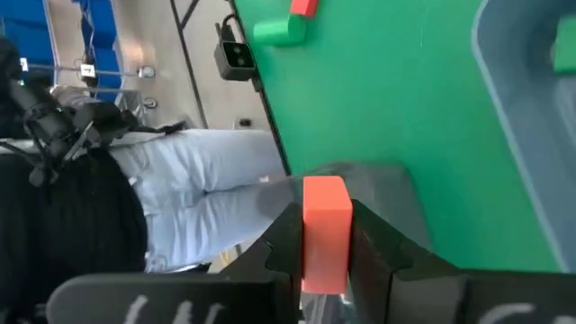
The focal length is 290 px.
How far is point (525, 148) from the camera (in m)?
0.16
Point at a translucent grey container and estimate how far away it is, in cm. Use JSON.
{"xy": [533, 94], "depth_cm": 18.2}
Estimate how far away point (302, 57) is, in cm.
34.3
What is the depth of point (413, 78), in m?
0.25
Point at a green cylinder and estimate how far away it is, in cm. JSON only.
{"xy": [281, 31], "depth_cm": 32.0}
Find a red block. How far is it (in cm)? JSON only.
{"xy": [327, 203], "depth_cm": 9.2}
